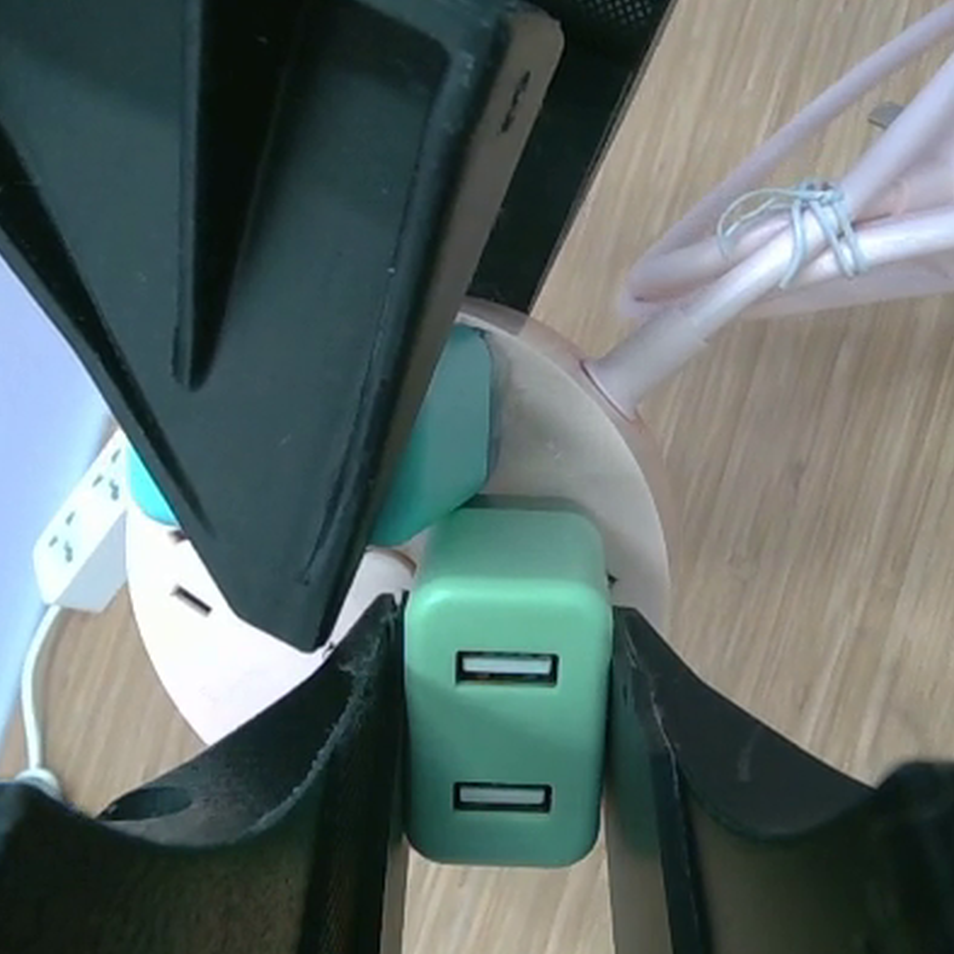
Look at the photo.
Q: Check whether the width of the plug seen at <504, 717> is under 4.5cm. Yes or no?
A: Yes.
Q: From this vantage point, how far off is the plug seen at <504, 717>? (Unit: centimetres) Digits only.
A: 11.8
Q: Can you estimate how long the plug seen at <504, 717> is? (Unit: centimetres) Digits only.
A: 5.1
